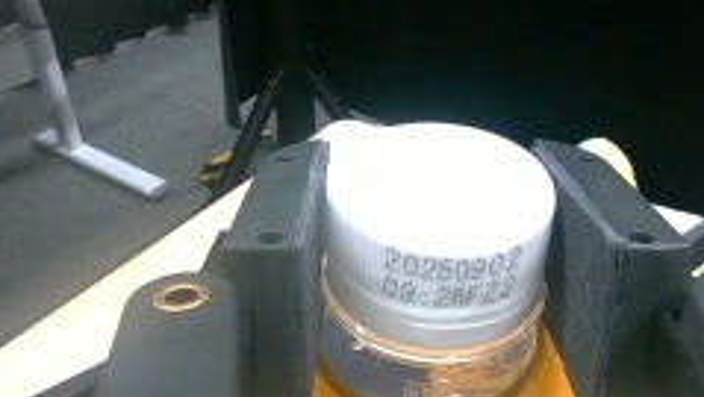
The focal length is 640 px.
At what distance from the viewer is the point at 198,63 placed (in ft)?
8.112

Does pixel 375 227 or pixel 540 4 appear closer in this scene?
pixel 375 227

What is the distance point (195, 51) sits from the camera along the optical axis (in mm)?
2574

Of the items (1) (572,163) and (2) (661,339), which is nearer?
(2) (661,339)

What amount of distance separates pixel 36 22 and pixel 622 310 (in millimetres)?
1844

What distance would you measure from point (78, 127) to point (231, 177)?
577 mm

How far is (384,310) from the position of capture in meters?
0.091

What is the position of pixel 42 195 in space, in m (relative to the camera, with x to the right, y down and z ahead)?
(-0.829, -0.007, 1.766)

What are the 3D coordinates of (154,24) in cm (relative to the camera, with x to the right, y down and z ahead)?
(-77.0, -68.1, 256.8)

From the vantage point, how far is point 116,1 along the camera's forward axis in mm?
2414

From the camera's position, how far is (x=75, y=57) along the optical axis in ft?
7.846

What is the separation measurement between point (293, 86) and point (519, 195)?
1622mm

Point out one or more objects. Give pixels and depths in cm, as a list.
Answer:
- white cap (434,224): 8.9 cm

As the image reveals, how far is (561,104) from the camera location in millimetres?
1203

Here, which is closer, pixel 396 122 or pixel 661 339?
pixel 661 339

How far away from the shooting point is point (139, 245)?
1.596m

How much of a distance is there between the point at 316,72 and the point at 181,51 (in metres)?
1.104

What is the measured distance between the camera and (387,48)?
57.45 inches
